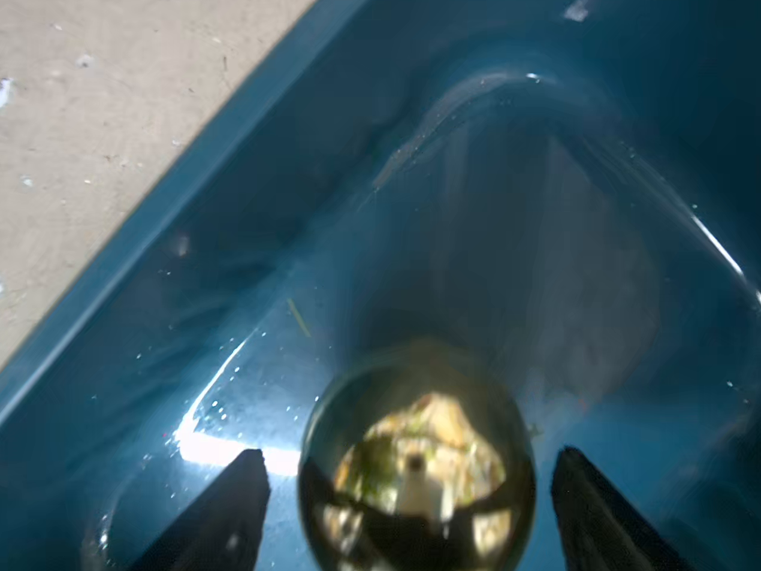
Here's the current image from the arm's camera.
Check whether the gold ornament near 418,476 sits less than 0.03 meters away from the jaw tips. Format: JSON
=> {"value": true}
